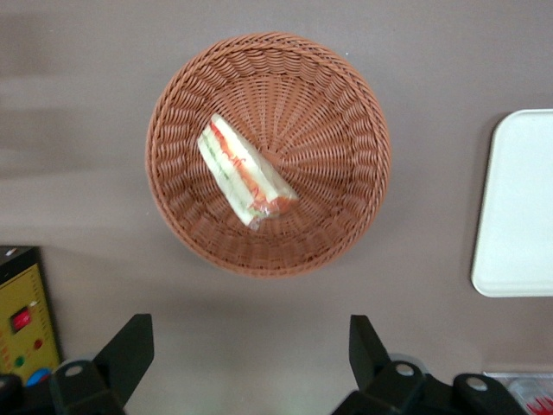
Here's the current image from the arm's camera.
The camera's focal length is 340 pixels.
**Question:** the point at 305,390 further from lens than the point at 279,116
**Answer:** Yes

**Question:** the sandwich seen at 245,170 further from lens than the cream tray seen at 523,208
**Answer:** No

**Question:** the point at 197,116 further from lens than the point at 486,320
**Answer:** No

